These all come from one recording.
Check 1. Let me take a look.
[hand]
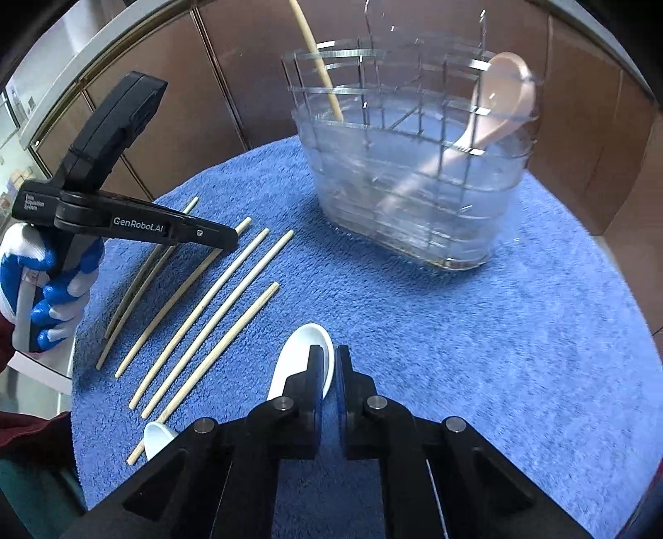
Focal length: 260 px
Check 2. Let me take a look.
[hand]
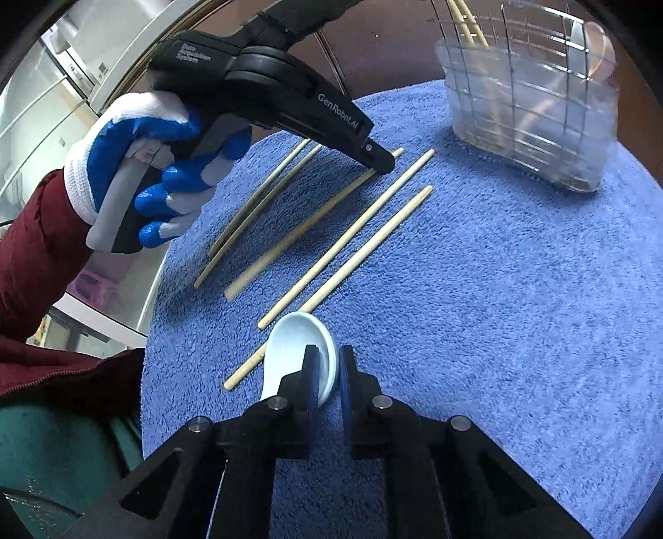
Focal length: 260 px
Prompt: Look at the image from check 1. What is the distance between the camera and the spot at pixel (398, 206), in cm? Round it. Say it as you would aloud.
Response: thirteen centimetres

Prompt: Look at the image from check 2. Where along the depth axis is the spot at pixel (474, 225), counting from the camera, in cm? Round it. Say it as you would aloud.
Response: thirteen centimetres

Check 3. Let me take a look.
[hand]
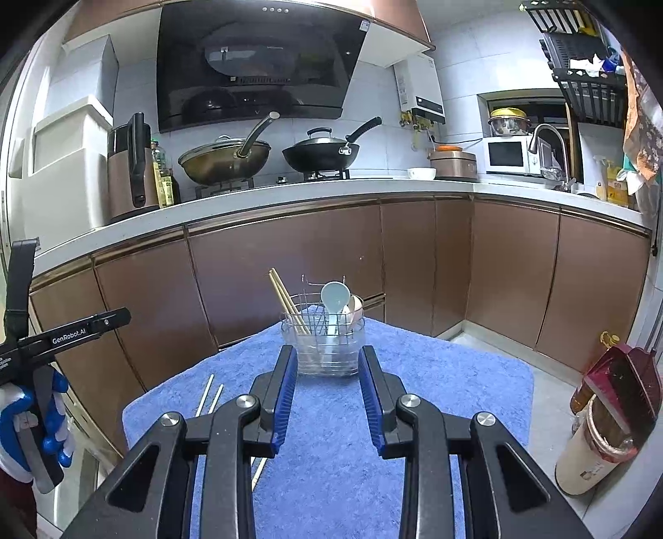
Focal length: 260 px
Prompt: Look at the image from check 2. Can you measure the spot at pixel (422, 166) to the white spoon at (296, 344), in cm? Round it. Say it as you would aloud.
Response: sixteen centimetres

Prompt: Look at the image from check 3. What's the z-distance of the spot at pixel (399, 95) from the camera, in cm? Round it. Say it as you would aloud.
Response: one hundred twenty-five centimetres

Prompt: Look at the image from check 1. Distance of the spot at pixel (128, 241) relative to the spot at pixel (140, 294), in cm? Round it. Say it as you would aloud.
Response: eleven centimetres

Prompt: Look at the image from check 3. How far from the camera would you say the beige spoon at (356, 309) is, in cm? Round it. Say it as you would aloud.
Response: forty-one centimetres

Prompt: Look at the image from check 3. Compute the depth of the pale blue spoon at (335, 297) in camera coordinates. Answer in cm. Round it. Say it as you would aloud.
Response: forty-three centimetres

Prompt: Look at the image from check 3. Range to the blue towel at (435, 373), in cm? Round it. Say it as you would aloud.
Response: forty-one centimetres

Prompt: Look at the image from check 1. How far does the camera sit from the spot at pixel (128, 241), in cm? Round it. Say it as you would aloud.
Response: twenty-five centimetres

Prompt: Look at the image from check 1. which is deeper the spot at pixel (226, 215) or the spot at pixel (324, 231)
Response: the spot at pixel (226, 215)

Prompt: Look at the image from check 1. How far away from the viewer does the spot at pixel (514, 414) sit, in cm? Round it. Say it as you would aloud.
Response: ten centimetres

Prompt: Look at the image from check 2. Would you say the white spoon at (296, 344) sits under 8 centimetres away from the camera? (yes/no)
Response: no

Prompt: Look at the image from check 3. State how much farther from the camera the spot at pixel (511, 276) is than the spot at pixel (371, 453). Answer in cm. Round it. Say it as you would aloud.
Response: sixty-five centimetres

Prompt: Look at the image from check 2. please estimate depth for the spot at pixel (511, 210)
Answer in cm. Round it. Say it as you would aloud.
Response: thirteen centimetres

